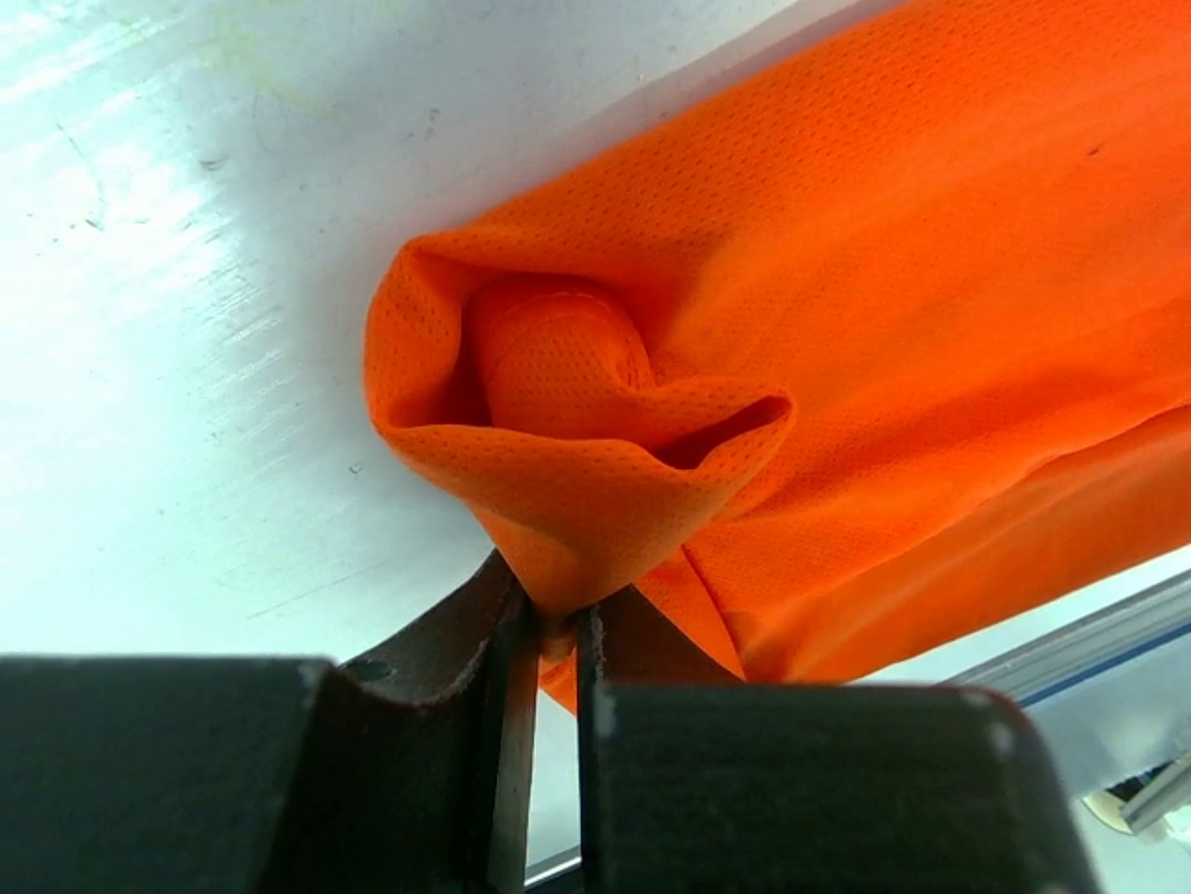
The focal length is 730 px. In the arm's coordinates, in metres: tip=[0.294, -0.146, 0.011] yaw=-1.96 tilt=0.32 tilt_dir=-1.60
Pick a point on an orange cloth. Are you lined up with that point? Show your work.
Orange cloth: pixel (825, 367)
Going straight down, the gripper lands at: (561, 532)
Error right in the picture ≈ 0.051 m
Error up in the picture ≈ 0.035 m
Picture right, in the arm's axes = (cos(yaw), sin(yaw)) = (cos(-1.96), sin(-1.96)) = (-0.379, -0.925)
Picture up, in the arm's axes = (-sin(yaw), cos(yaw)) = (0.925, -0.379)
Move = error right · picture right + error up · picture up = 0.051 · (-0.379, -0.925) + 0.035 · (0.925, -0.379) = (0.013, -0.060) m
Goal = tip + move = (0.294, -0.146) + (0.013, -0.060) = (0.307, -0.206) m
Distance to move = √(0.013² + (-0.060)²) = 0.061 m
Lined up (within 0.02 m)? 0.061 ≥ 0.02, so no
